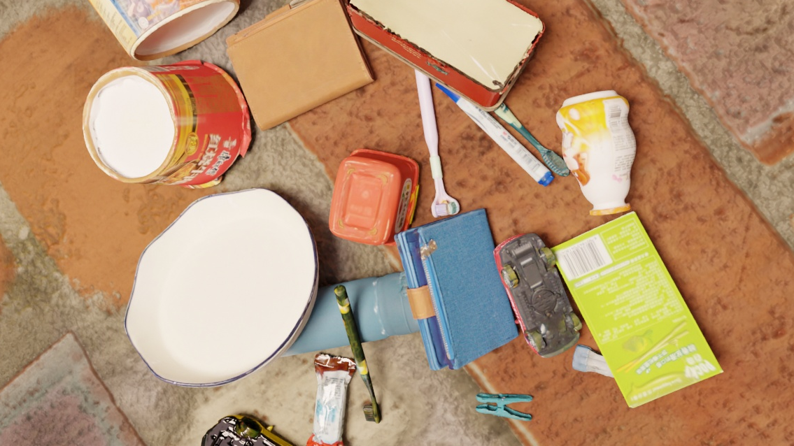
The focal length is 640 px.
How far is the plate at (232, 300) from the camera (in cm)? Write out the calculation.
Edge pixels: (221, 193), (221, 384)
Real size parallel to the image plane ~ 18.9 cm
Size in pixels = 384 - 193 = 191 px
Distance from the camera = focal length * real size / size in pixels = 640 * 18.9 / 191 = 63.3 cm
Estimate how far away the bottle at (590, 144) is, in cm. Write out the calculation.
Edge pixels: (589, 93), (611, 214)
Real size parallel to the image plane ~ 11.0 cm
Size in pixels = sqrt((611 - 589)**2 + (214 - 93)**2) = 123 px
Distance from the camera = focal length * real size / size in pixels = 640 * 11.0 / 123 = 57.2 cm
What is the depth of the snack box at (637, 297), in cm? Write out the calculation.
Edge pixels: (595, 228), (675, 391)
Real size parallel to the image plane ~ 16.5 cm
Size in pixels = sqrt((675 - 595)**2 + (391 - 228)**2) = 182 px
Distance from the camera = focal length * real size / size in pixels = 640 * 16.5 / 182 = 58.0 cm
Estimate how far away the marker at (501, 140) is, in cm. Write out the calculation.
Edge pixels: (439, 83), (547, 186)
Real size parallel to the image plane ~ 14.3 cm
Size in pixels = sqrt((547 - 439)**2 + (186 - 83)**2) = 149 px
Distance from the camera = focal length * real size / size in pixels = 640 * 14.3 / 149 = 61.4 cm
